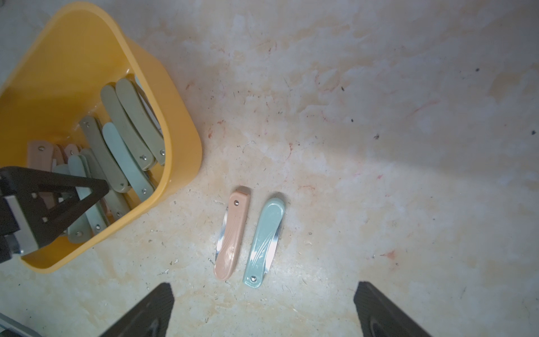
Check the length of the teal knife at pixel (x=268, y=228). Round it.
4 inches.
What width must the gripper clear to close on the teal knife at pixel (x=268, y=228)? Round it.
1 inch.
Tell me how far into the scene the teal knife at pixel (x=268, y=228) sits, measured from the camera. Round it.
8 inches.
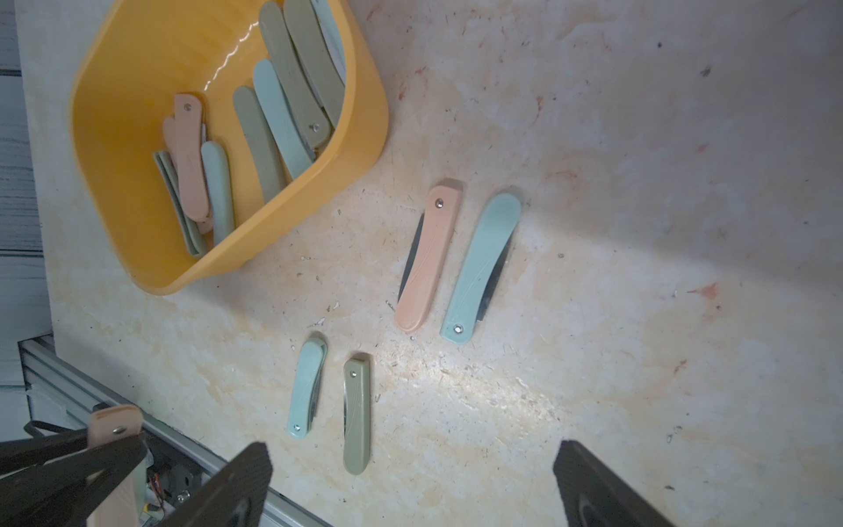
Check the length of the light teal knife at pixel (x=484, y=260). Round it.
4 inches.
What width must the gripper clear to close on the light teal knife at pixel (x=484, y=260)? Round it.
1 inch.
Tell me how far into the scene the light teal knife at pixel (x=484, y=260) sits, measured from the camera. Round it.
7 inches.
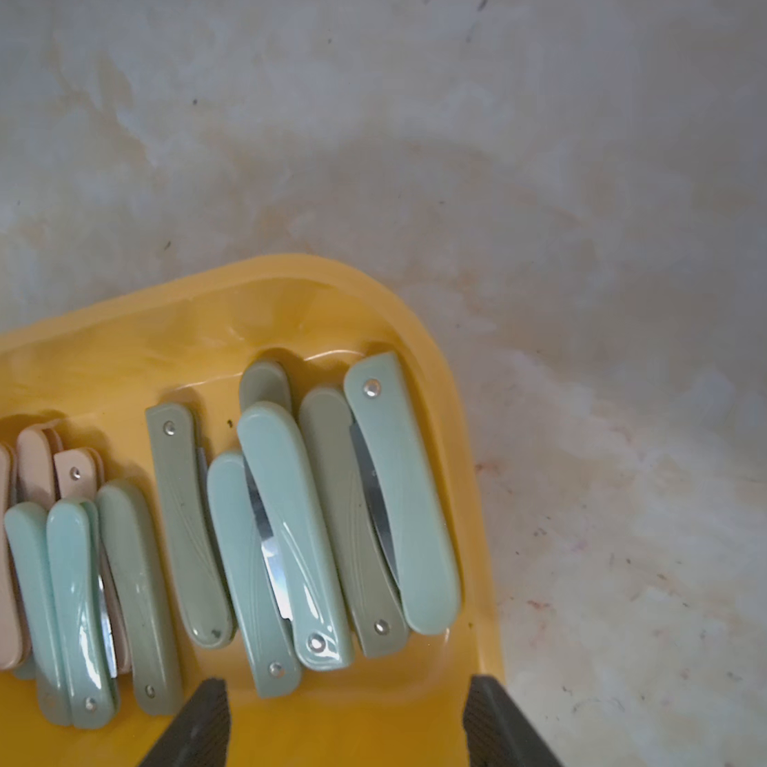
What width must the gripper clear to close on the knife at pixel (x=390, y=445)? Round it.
1 inch.
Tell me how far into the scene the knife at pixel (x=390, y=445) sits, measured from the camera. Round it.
7 inches.
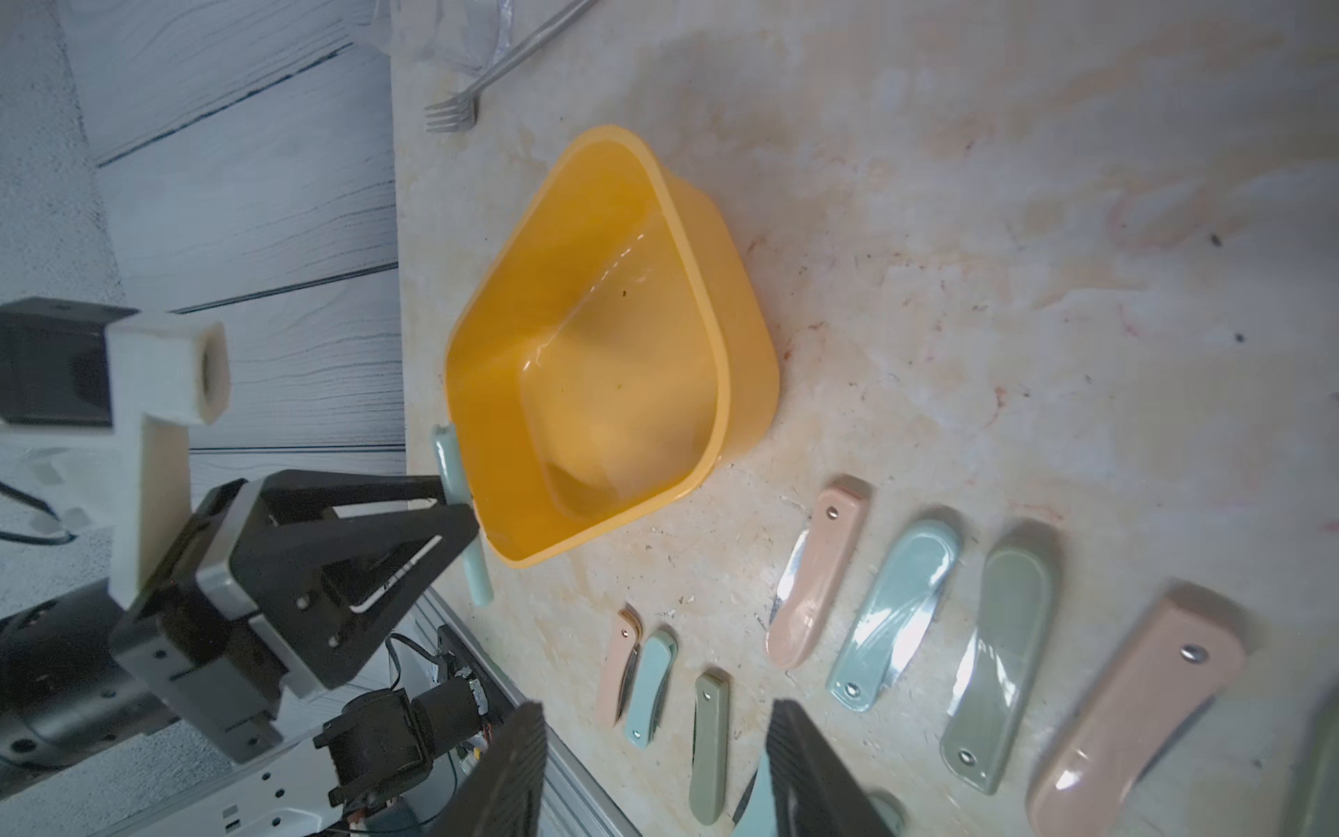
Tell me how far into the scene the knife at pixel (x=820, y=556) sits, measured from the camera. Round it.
9 inches.
